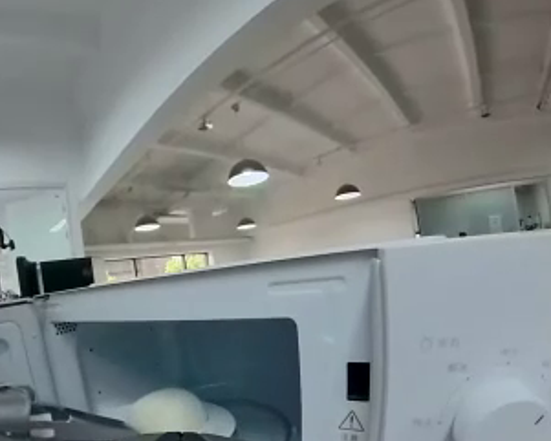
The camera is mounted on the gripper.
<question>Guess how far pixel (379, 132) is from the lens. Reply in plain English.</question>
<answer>In this image, the depth of pixel (379, 132) is roughly 5.6 m.</answer>
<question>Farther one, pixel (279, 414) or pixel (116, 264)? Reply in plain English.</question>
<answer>Between pixel (116, 264) and pixel (279, 414), the one that lies farther from the camera is pixel (116, 264).</answer>
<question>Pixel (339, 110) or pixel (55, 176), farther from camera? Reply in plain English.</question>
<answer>Of pixel (339, 110) and pixel (55, 176), the one sitting further away is pixel (339, 110).</answer>
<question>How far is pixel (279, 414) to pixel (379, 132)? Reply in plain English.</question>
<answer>In the real scene, pixel (279, 414) and pixel (379, 132) are separated by 6.0 m, point to point.</answer>
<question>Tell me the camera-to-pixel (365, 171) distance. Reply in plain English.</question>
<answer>From the viewpoint of this photo, pixel (365, 171) is 5.6 m away.</answer>
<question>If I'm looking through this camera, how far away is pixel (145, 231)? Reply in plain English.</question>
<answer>Seen from the camera, pixel (145, 231) lies at a depth of 4.8 m.</answer>
